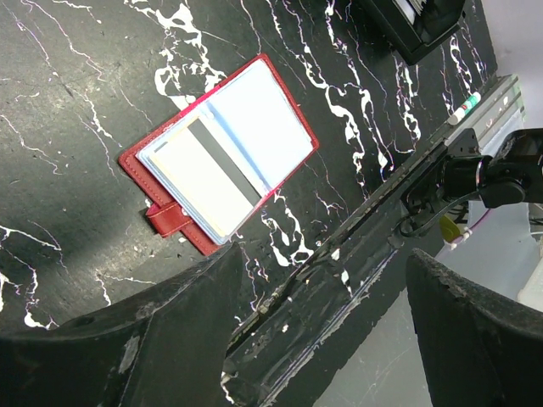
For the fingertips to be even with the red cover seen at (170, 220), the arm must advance nine centimetres.
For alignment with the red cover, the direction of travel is left.
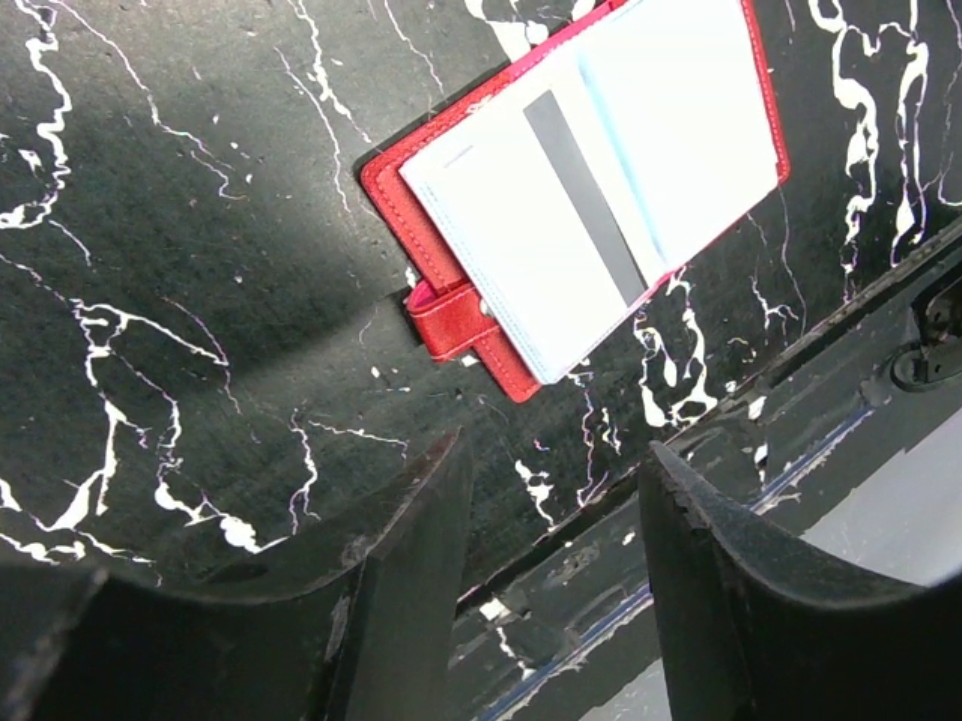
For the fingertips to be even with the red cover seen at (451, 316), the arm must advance seven centimetres.
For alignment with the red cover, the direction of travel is left.
